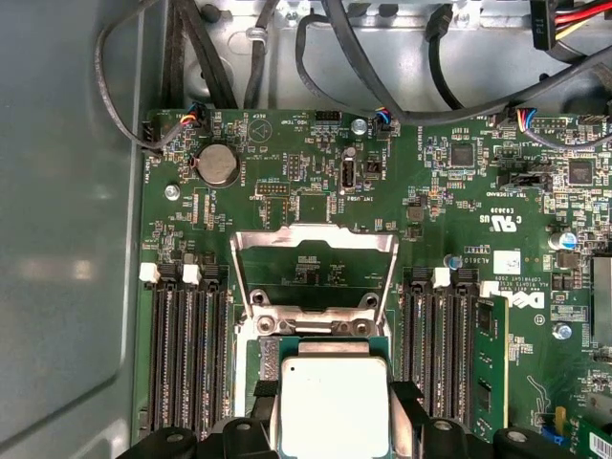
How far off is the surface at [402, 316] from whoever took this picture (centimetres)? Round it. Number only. 19
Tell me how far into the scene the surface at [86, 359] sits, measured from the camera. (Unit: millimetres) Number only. 156
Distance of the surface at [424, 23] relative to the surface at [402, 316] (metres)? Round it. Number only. 0.16
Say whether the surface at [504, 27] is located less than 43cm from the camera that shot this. yes
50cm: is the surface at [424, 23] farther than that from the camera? no
